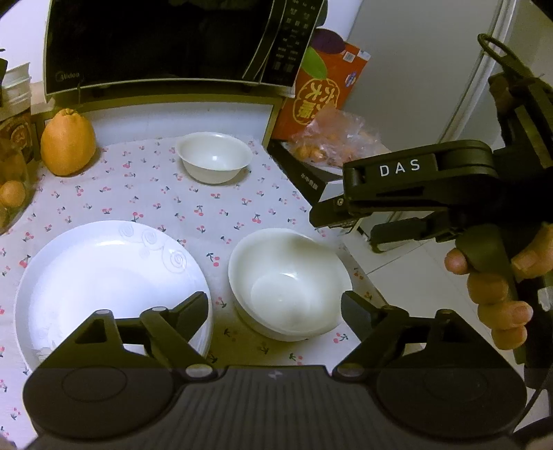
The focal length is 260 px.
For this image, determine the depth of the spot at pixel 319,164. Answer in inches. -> 27
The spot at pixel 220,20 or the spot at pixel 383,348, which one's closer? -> spot at pixel 383,348
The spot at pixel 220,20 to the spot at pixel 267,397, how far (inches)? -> 17
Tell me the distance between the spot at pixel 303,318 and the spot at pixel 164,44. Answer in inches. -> 16
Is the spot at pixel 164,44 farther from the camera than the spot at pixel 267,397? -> Yes.
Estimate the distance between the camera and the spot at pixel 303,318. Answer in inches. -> 10
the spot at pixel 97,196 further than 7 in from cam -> Yes.
